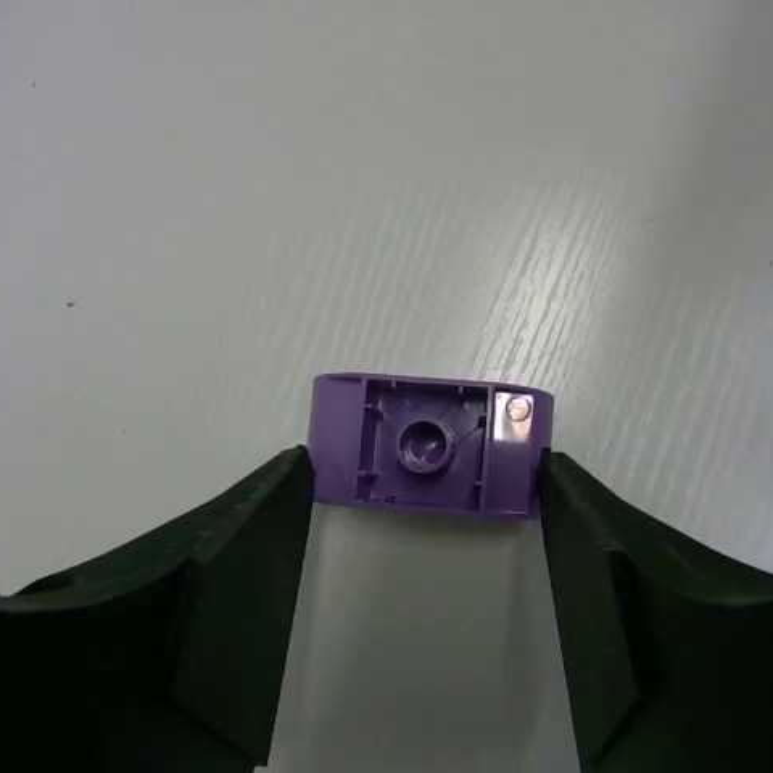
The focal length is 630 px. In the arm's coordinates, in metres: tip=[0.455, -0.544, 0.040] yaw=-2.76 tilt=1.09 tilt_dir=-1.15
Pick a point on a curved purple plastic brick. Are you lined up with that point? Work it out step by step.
Curved purple plastic brick: pixel (395, 442)
Where the gripper would land if lowered straight down: (425, 465)
Gap right in the image ≈ -0.006 m
Gap up in the image ≈ 0.006 m
Image right, in the arm's axes = (cos(yaw), sin(yaw)) = (cos(-2.76), sin(-2.76)) = (-0.928, -0.372)
Image up, in the arm's axes = (-sin(yaw), cos(yaw)) = (0.372, -0.928)
Move = gap right × image right + gap up × image up = -0.006 × (-0.928, -0.372) + 0.006 × (0.372, -0.928) = (0.008, -0.003) m
New position = tip + move = (0.455, -0.544) + (0.008, -0.003) = (0.463, -0.547) m
Distance to move = √(0.008² + (-0.003)²) = 0.009 m
Lined up (within 0.02 m)? 0.009 < 0.02, so yes
